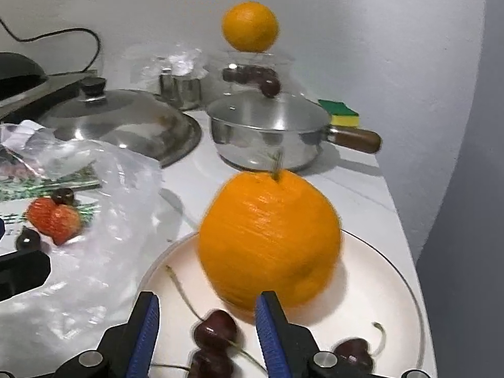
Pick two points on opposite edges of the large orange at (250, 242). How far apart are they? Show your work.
True size ≈ 8.5 cm
Edge pixels: (198, 245), (341, 237)
Apparent size = √((341 - 198)² + (245 - 237)²) = 143 px
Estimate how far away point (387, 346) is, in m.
0.166
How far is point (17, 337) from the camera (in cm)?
19.2
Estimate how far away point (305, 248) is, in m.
0.159
